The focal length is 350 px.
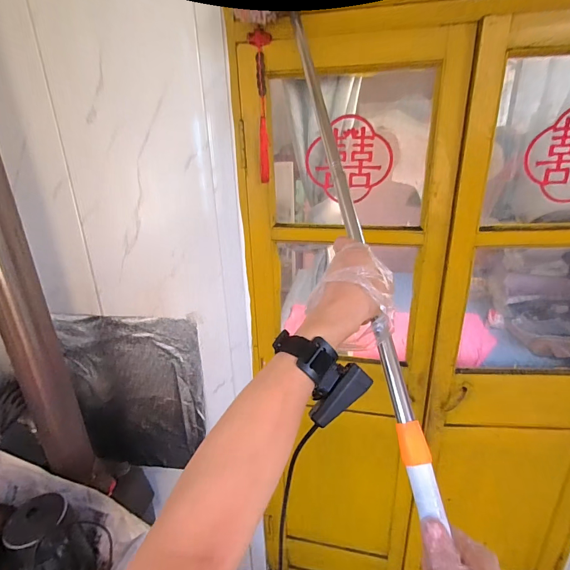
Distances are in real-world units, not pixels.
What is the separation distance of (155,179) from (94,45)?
1.067 feet

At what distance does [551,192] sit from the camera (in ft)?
2.526

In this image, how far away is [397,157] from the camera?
6.149ft

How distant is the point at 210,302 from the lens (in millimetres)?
1026

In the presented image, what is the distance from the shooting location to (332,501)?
1453 millimetres

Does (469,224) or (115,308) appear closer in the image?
(469,224)

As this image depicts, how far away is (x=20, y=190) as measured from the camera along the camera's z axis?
3.293 ft

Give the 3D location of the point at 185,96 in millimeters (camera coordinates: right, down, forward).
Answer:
(-239, -451, 844)

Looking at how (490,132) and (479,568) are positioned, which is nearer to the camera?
(479,568)

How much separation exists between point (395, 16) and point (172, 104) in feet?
1.725

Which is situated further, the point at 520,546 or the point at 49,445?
the point at 520,546

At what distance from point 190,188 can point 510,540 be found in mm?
1563

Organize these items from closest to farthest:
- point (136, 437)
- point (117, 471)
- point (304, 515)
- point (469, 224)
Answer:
1. point (469, 224)
2. point (117, 471)
3. point (136, 437)
4. point (304, 515)

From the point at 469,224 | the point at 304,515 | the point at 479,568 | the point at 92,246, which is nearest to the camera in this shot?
the point at 479,568

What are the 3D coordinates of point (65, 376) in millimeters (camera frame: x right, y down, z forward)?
(-634, 263, 1020)

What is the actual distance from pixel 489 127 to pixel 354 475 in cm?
132.2

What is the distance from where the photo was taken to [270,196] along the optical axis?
34.71 inches

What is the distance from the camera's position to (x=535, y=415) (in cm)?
107.0

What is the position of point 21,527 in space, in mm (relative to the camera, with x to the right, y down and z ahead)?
(-648, 597, 870)

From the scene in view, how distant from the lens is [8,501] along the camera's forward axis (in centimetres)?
111.7

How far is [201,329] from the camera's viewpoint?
1.069m

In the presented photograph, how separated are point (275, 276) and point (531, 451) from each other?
99.5 cm

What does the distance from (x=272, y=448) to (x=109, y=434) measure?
1239mm
